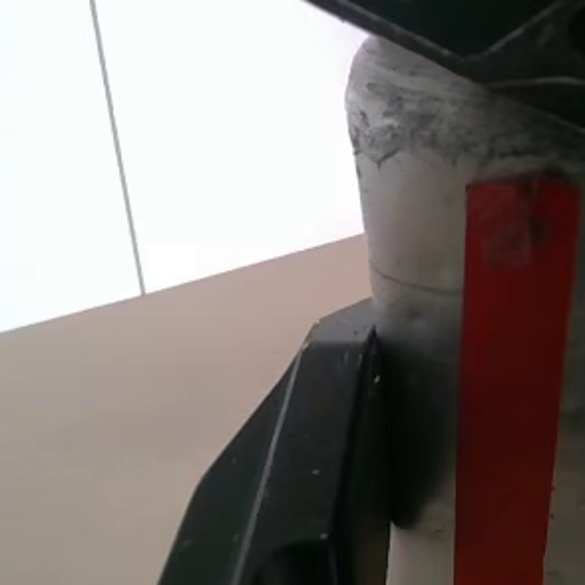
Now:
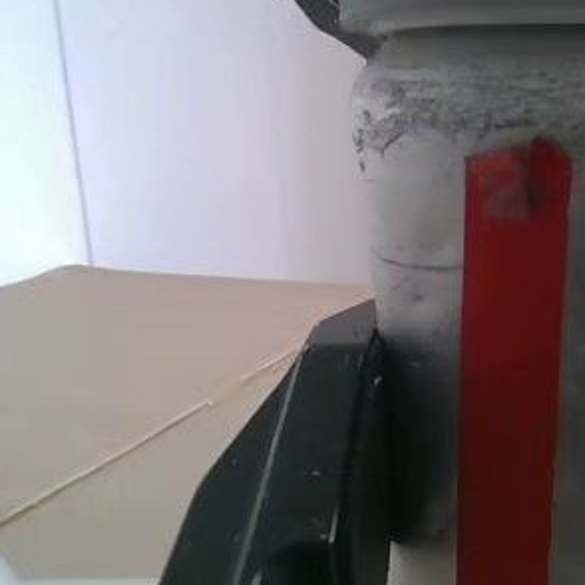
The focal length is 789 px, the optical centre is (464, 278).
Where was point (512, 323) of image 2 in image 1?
moved
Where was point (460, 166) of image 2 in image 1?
moved
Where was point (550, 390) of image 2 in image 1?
moved
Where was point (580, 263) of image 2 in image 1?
moved
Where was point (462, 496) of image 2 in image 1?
on the gripper
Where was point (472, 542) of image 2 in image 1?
on the gripper
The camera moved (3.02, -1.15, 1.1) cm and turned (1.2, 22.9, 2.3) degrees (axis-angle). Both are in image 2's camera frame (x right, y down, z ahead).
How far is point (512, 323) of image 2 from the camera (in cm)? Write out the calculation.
Same point in image 1: it moved, so can't triangulate
Depth ~ 7.1 cm
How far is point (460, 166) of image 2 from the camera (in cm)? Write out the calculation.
Same point in image 1: it moved, so can't triangulate
Depth ~ 7.0 cm
